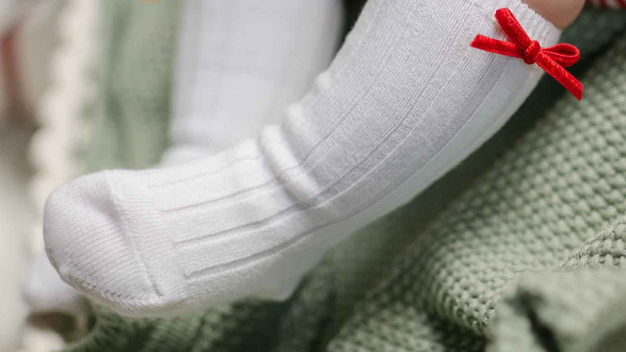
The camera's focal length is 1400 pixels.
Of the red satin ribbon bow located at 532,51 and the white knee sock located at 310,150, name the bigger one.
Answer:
the white knee sock
